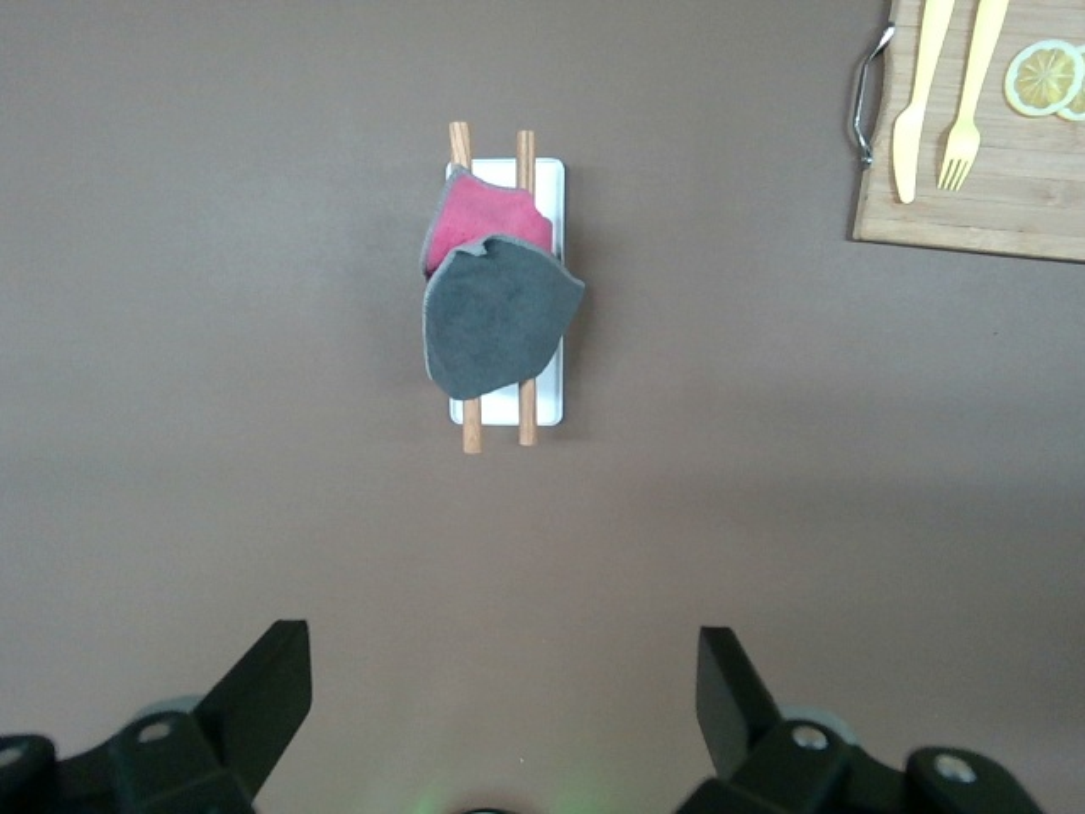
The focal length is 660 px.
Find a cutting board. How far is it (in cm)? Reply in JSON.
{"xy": [1019, 204], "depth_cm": 56.4}
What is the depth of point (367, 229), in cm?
60.6
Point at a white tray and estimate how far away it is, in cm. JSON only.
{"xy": [551, 182], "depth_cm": 58.1}
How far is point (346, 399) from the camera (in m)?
0.632
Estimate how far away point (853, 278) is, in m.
0.593
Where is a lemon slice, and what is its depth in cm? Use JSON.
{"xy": [1045, 75], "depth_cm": 54.6}
